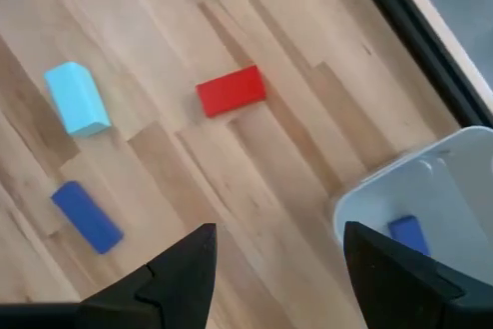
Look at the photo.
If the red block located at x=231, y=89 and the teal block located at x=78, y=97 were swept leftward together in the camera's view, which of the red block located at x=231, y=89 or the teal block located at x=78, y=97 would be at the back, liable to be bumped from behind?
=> the red block
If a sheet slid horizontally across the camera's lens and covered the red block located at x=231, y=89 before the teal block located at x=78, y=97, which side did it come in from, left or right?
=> right
